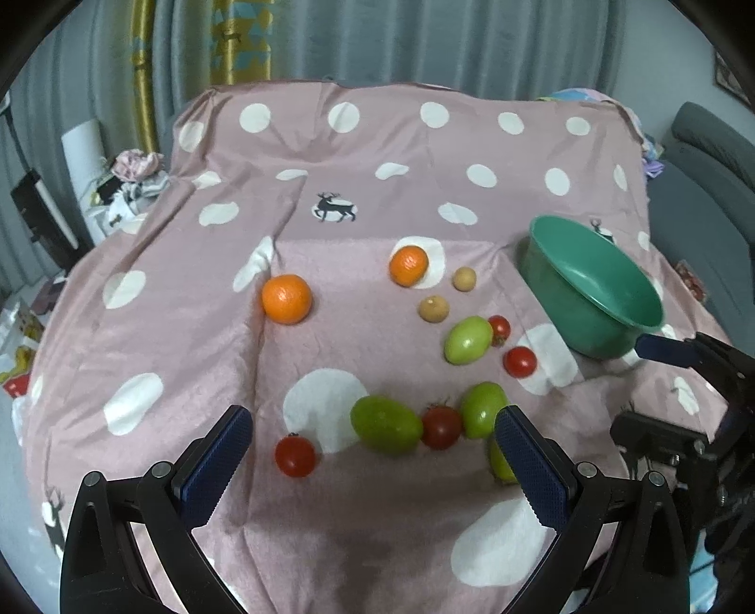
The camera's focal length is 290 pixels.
Q: To set a block down between the green fruit at column 386, row 425 and the red fruit at column 520, row 361 in the image, which side of the red fruit at column 520, row 361 should it go on, right or left?
A: Left
Q: Moving a pointer rightward across the image, is the red fruit at column 520, row 361 reached after the green fruit at column 386, row 425?
A: Yes
